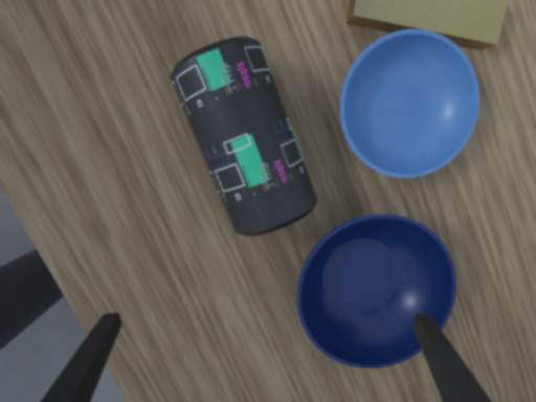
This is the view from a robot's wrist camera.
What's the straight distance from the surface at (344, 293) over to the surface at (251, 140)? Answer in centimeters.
16.8
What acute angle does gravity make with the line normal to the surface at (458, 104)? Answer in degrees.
55
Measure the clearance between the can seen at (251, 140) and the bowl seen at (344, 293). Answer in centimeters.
2.2
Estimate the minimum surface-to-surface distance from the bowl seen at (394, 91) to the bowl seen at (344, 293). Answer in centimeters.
2.9
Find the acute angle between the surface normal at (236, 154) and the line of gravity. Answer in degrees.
18
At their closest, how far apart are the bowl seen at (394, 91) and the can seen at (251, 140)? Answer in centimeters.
3.6
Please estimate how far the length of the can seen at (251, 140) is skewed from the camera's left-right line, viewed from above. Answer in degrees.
69
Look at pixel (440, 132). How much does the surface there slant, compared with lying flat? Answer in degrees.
43
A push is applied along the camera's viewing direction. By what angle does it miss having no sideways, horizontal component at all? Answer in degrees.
10
